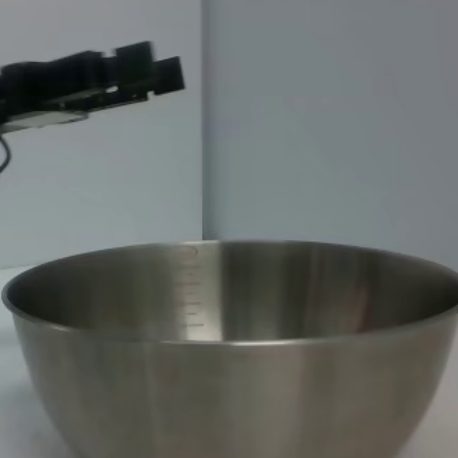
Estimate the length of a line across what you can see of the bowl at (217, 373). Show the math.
True span ≈ 17.6 cm
Edge pixels: (31, 374), (441, 374)
Apparent span = 441 - 31 = 410 px
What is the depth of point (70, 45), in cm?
90.4
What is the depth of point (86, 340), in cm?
33.9
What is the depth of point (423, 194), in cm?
73.0
